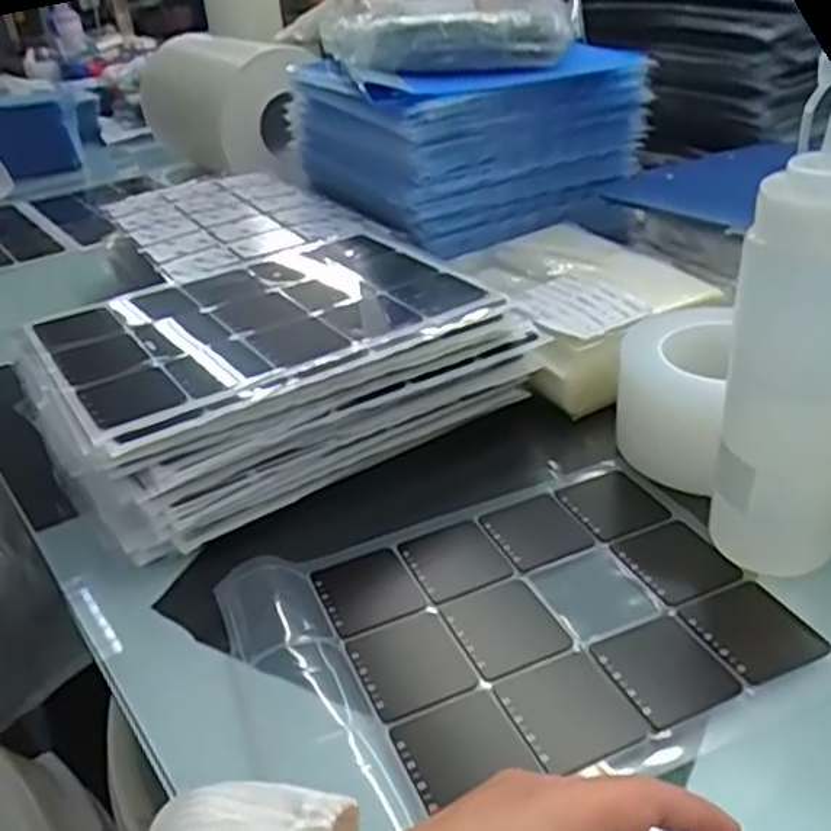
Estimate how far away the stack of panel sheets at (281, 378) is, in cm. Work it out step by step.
Endpoints: (57, 465), (519, 314)
Actual span ≈ 33.8 cm
Span in pixels = √((519 - 57)² + (465 - 314)²) = 486 px
Focal length ≈ 850 px
Distance from the camera = focal length · actual span / span in pixels = 850 · 33.8 / 486 = 59.1 cm
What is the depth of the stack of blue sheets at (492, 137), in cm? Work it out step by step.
Endpoints: (298, 152), (646, 130)
Actual span ≈ 34.9 cm
Span in pixels = √((646 - 298)² + (152 - 130)²) = 349 px
Distance from the camera = focal length · actual span / span in pixels = 850 · 34.9 / 349 = 85.0 cm
